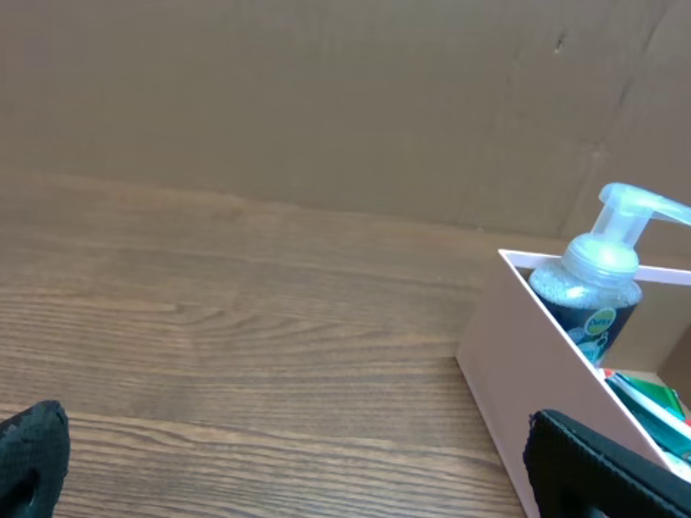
(1) Of pixel 16,65 and pixel 642,357, which lies nearer to the camera?
Solution: Pretty sure it's pixel 642,357.
(2) Who's closer to the camera, pixel 43,353 or pixel 43,242?
Solution: Pixel 43,353, it seems.
(3) Is it the case that pixel 200,266 is closer to the camera than pixel 249,192? Return a boolean.
Solution: True
(4) Tell me how far into the scene pixel 3,35 sits, measured from the camera. (Unit: cm)
Solution: 48.7 cm.
(5) So how far is pixel 43,242 from pixel 43,353 in cm?
Solution: It's about 16.5 cm.
(6) Can you estimate how far pixel 642,357 is from pixel 249,192 in cm?
Solution: Somewhere around 45.4 cm.
